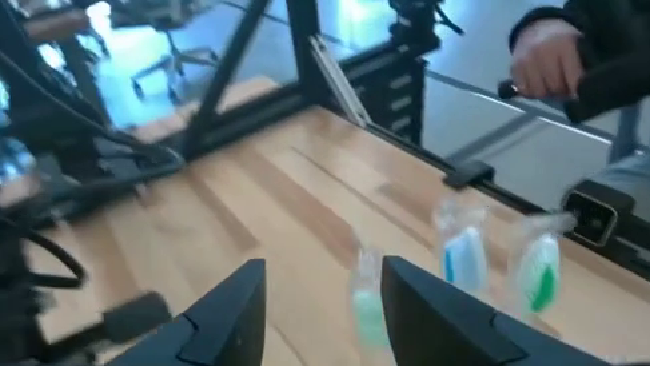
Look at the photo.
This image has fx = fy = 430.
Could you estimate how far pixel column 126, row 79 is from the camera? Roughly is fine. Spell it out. Three hundred thirteen centimetres
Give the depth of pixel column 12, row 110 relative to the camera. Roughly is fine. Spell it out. Forty-five centimetres
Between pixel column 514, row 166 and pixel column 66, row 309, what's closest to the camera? Pixel column 66, row 309
